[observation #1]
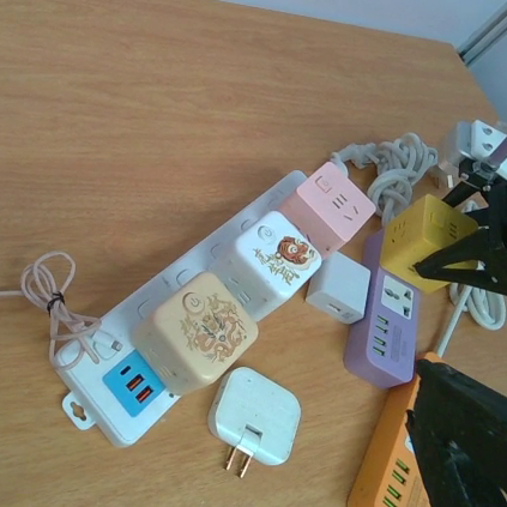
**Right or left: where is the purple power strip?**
right

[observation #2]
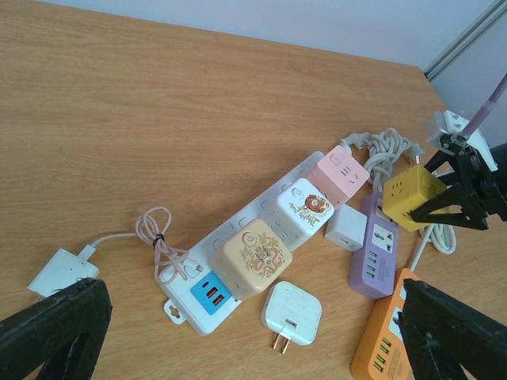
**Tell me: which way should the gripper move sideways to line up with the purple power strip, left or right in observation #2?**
right

